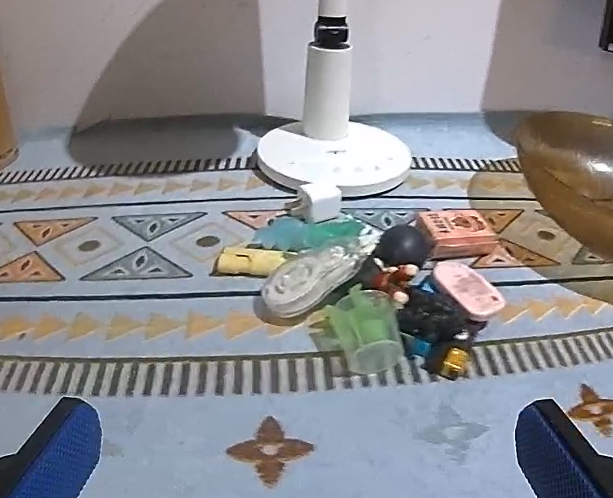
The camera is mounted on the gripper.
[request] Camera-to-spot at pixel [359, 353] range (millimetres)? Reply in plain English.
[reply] The spot at pixel [359, 353] lies at roughly 269 millimeters from the camera.
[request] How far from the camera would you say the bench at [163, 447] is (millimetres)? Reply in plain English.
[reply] The bench at [163, 447] lies at roughly 236 millimeters from the camera.
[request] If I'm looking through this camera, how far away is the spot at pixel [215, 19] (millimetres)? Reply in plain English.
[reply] The depth of the spot at pixel [215, 19] is 501 millimeters.
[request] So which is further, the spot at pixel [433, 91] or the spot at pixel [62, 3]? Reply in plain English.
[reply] Of the pair the spot at pixel [433, 91] and the spot at pixel [62, 3], the one farther out is the spot at pixel [433, 91].
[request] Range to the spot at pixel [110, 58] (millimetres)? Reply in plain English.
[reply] The spot at pixel [110, 58] sits 512 millimeters from the camera.
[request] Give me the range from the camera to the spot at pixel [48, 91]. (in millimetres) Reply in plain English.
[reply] The spot at pixel [48, 91] appears at a camera distance of 522 millimeters.
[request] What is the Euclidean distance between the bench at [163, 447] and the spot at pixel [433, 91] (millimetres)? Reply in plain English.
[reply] A string stretched from the bench at [163, 447] to the spot at pixel [433, 91] would measure 501 millimeters.
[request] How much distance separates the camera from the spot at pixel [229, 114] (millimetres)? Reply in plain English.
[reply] The z-distance from the camera to the spot at pixel [229, 114] is 568 millimeters.
